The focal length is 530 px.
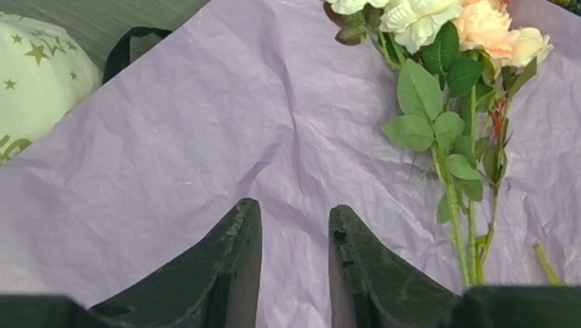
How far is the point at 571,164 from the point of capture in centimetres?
47.5

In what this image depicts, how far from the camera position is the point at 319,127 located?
44.4 centimetres

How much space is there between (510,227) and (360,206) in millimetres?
150

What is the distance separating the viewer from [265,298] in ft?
1.150

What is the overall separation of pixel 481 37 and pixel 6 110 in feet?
1.161

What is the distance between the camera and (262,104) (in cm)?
41.6

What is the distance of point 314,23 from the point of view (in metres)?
0.468

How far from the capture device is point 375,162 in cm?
45.4

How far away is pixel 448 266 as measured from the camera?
44.9 cm

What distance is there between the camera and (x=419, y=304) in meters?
0.076

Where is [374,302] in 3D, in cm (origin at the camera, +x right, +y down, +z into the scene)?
(1.2, 2.0, 7.7)

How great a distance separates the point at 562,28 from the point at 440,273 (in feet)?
0.817

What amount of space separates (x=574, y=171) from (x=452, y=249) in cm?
13.6

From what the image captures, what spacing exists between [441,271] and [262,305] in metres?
0.175

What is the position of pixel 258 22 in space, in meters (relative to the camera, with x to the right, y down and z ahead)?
(-0.027, -0.119, 0.442)

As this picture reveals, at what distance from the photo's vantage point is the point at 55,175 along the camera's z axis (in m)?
0.310

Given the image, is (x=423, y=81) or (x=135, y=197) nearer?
(x=135, y=197)

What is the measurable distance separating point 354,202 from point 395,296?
0.358 metres

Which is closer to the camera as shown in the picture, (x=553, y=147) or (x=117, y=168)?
(x=117, y=168)

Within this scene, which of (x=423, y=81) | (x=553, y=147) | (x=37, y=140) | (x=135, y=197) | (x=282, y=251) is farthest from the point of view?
(x=553, y=147)

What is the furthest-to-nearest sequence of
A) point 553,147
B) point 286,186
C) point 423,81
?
point 553,147, point 423,81, point 286,186

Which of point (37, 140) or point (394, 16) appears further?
point (394, 16)

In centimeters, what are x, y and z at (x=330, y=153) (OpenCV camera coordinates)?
(3.3, -0.9, 44.1)
